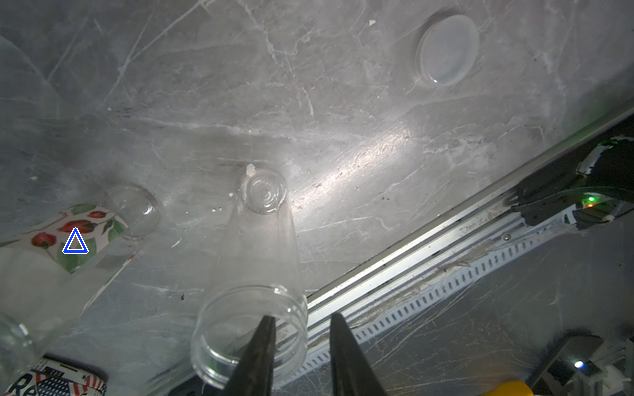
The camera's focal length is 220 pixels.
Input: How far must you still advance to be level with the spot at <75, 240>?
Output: 2.9 in
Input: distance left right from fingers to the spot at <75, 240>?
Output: left by 6.8 in
